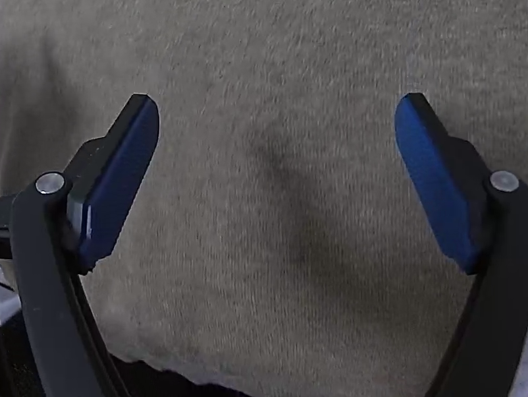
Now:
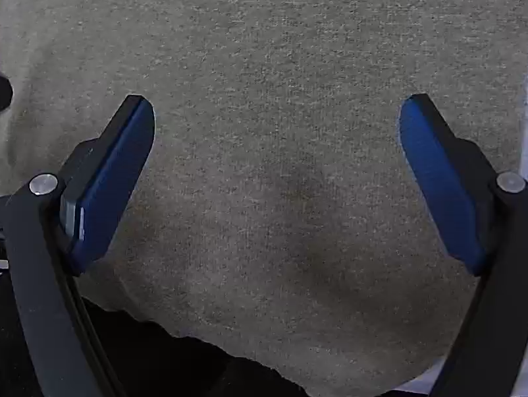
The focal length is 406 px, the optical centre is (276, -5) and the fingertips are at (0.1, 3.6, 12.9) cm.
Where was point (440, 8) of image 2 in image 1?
[442, 52]
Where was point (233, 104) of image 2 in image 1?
[222, 169]
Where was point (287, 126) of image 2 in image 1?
[283, 190]
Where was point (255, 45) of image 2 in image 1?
[239, 106]
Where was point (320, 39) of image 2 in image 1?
[308, 97]
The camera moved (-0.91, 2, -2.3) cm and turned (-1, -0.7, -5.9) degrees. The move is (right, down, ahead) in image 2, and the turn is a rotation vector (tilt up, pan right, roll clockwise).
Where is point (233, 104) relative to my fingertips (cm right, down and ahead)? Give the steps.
Same point in image 1: (222, 169)
Lens distortion: too large to triangulate
Estimated depth ≈ 20.2 cm
Right of the camera ≈ -2.2 cm
Down from the camera ≈ 5.6 cm
Offset = (right, down, depth) - fingertips = (-2.2, 5.6, 20.2) - (0.1, 3.6, 12.9) = (-2.3, 2.0, 7.3) cm
Would the fingertips close on that exact spot? no
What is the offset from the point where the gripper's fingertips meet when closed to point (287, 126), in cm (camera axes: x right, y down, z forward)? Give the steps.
Same point in image 1: (283, 190)
Lens distortion: too large to triangulate
Estimated depth ≈ 18.9 cm
Right of the camera ≈ 0.5 cm
Down from the camera ≈ 6.4 cm
Offset = (right, down, depth) - fingertips = (0.5, 6.4, 18.9) - (0.1, 3.6, 12.9) = (0.4, 2.8, 6.0) cm
Would the fingertips close on that exact spot? no
